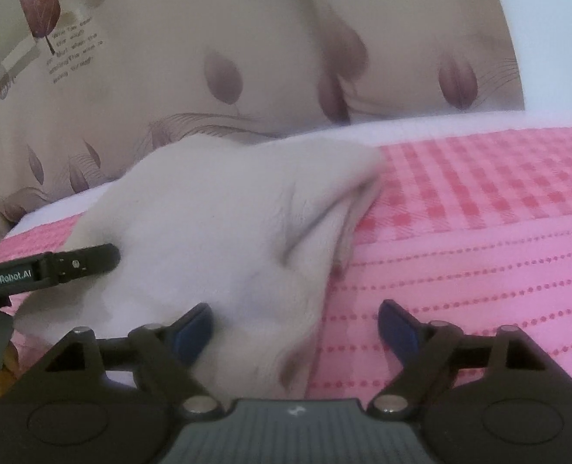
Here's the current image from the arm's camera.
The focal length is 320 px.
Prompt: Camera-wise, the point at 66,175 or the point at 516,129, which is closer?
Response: point at 516,129

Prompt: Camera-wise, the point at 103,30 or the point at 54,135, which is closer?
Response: point at 103,30

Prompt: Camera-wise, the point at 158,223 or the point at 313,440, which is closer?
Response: point at 313,440

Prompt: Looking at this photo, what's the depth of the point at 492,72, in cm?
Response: 32

